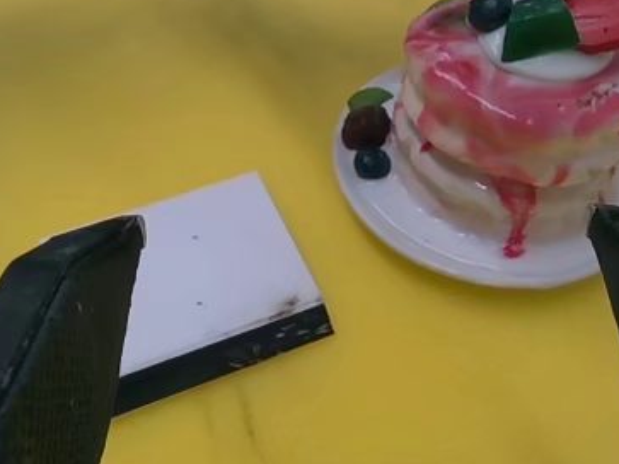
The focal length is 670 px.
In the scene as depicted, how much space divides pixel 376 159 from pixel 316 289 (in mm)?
56

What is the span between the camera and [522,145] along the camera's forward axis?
208 millimetres

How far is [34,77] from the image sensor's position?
0.313m

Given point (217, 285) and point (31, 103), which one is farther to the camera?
point (31, 103)

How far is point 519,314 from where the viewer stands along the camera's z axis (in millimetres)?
238

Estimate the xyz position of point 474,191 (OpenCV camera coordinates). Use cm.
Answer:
(5.7, -1.4, 22.7)

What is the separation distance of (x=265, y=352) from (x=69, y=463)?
0.150 metres

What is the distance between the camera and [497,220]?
0.231m

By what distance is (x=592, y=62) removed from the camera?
204mm

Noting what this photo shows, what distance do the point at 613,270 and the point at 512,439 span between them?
0.425 feet

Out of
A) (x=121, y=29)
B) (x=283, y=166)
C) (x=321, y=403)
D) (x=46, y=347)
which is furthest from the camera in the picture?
(x=121, y=29)

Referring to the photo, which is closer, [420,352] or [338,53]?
[420,352]

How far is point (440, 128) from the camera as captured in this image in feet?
0.729

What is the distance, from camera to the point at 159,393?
8.52 inches

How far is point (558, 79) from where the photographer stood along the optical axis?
0.202 m

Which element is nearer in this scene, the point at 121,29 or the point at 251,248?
the point at 251,248

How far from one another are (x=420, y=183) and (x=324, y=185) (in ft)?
0.150

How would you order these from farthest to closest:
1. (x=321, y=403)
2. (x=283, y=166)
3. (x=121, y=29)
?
(x=121, y=29) → (x=283, y=166) → (x=321, y=403)

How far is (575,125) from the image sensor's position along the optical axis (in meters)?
0.203

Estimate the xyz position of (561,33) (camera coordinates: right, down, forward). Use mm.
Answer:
(79, -62, 201)

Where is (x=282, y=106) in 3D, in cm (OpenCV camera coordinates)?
(-1.2, -5.8, 29.9)

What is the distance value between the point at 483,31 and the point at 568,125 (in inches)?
1.64

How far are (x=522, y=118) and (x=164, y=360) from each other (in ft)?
0.451
